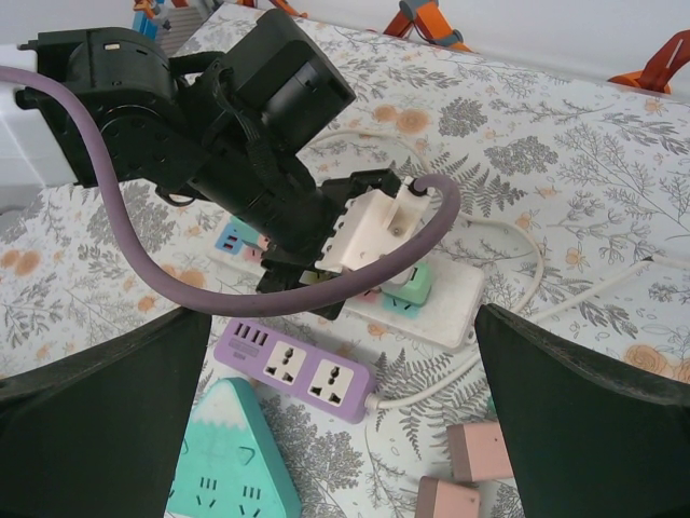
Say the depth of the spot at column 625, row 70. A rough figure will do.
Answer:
around 48 centimetres
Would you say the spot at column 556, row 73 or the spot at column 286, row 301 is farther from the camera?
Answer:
the spot at column 556, row 73
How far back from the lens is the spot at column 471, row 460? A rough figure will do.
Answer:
around 32 centimetres
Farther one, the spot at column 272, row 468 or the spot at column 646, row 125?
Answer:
the spot at column 646, row 125
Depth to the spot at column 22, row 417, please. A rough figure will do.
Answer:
around 6 centimetres
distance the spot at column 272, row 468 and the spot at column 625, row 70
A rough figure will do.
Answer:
around 56 centimetres
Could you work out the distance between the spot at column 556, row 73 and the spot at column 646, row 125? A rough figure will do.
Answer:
around 12 centimetres
